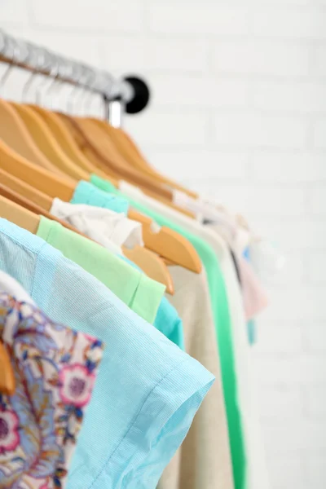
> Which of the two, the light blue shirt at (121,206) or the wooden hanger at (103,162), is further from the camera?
The wooden hanger.
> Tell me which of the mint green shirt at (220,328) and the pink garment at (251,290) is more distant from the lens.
The pink garment.
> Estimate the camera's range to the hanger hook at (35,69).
123.7 centimeters.
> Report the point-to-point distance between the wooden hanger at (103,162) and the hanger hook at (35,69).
16.7 centimeters.
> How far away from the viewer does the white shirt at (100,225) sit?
97.6 centimeters.
